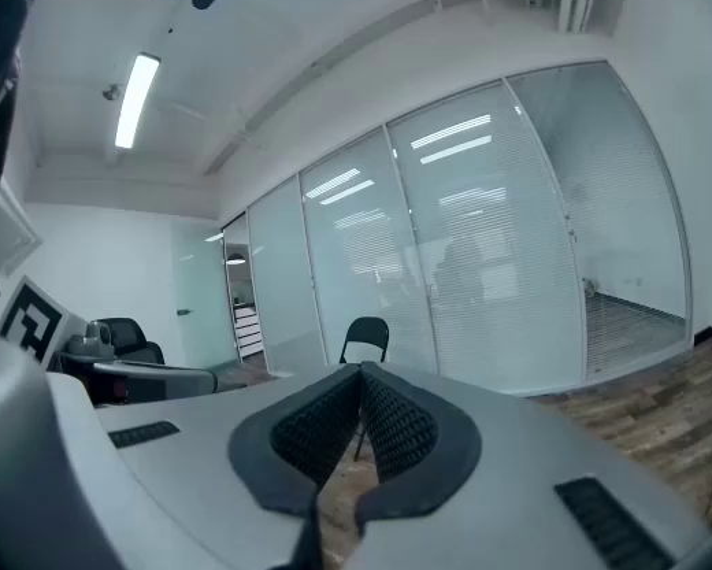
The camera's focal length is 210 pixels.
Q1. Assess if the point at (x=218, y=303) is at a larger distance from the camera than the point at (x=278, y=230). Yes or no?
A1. Yes

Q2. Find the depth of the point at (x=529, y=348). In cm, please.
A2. 118 centimeters

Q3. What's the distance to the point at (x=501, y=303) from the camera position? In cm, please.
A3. 127 centimeters

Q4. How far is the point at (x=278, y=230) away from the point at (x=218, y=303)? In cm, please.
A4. 182 centimeters

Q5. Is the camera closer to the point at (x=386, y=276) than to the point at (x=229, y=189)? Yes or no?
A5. Yes

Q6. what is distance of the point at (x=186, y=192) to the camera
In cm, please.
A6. 282 centimeters

